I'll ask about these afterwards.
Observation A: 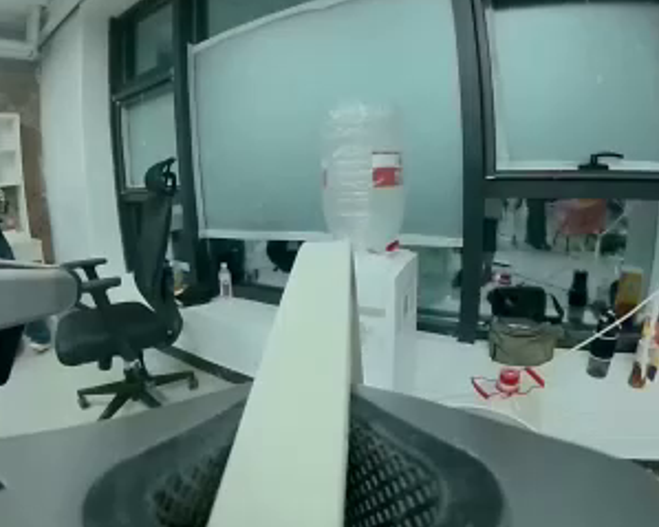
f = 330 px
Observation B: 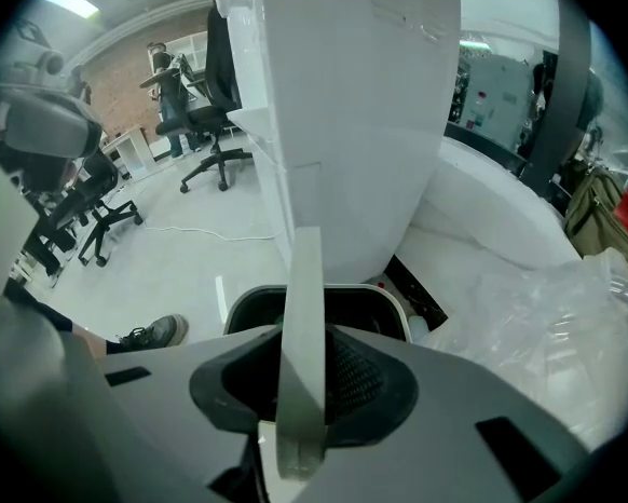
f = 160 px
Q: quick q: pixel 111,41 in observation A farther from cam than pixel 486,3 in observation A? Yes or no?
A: Yes
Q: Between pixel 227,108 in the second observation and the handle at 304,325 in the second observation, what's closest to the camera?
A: The handle at 304,325 in the second observation
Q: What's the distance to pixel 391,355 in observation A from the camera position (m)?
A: About 0.98 m
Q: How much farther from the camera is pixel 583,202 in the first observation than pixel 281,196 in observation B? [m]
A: 1.05 m
